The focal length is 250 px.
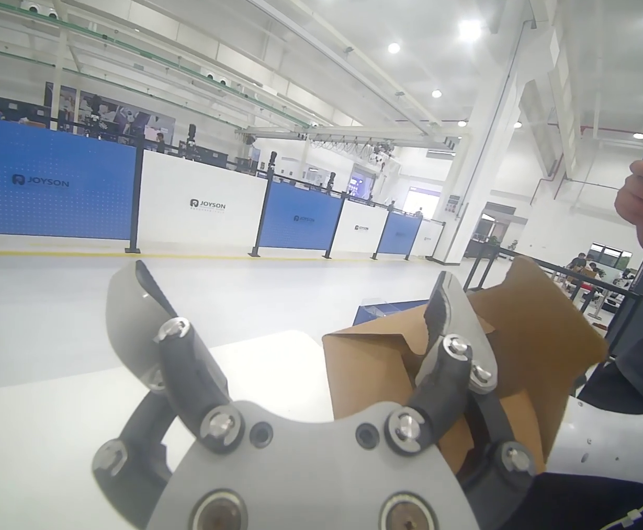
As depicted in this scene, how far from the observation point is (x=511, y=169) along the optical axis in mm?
6636

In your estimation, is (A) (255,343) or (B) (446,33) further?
(B) (446,33)

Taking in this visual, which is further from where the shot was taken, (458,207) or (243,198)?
(458,207)

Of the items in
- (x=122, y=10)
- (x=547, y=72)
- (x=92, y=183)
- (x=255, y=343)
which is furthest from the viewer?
(x=547, y=72)

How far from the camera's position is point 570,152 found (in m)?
5.916

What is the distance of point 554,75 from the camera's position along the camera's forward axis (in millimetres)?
4591

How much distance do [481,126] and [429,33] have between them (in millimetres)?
2105

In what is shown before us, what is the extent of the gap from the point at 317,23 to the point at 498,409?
5646 millimetres

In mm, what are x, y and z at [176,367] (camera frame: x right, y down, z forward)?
(-43, 31, 72)

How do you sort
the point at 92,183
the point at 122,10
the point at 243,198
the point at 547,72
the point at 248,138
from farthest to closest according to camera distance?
the point at 248,138 > the point at 547,72 > the point at 122,10 > the point at 243,198 > the point at 92,183

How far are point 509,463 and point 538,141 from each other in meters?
8.658

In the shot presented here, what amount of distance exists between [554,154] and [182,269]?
916.8cm

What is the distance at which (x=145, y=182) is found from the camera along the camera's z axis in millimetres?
2525

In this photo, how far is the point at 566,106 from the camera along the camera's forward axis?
5233 millimetres

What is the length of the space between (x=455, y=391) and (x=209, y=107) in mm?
7000

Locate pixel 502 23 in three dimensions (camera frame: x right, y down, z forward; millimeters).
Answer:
(3576, -4764, 4444)

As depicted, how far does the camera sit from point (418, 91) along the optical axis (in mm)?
5773

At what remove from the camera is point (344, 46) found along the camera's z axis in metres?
4.418

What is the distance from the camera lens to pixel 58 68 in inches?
148.42

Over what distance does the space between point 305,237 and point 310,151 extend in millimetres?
3483

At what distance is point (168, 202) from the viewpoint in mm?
2728

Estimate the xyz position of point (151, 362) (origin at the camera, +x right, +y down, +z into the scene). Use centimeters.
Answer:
(-5.6, 3.2, 8.0)

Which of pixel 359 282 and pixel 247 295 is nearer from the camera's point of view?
pixel 247 295
